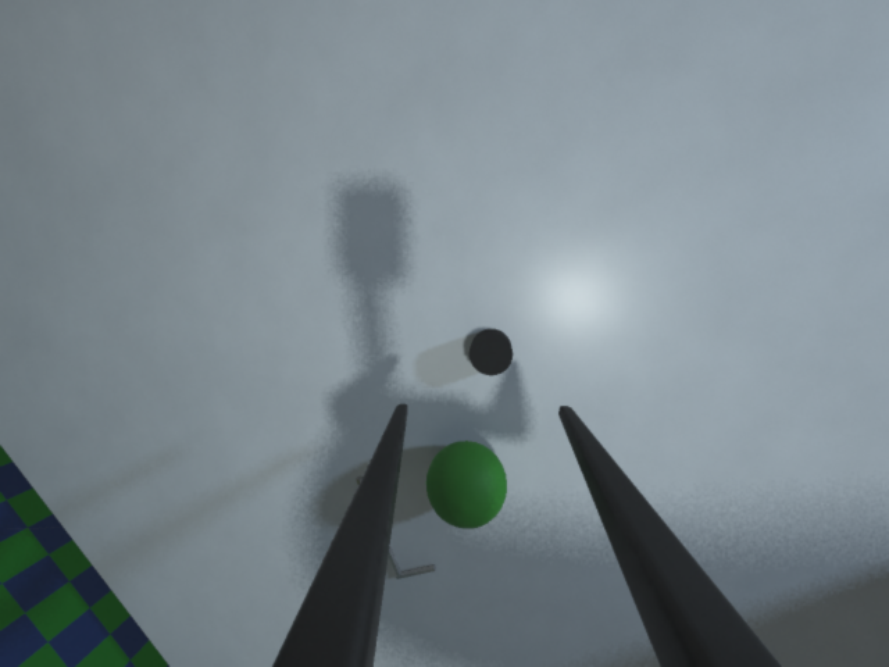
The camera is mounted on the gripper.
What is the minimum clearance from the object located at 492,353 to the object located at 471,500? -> 1.6 inches
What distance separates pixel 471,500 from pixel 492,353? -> 3.0 inches
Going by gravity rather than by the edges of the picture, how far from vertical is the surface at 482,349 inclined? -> 90°
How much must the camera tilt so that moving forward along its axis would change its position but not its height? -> 77°
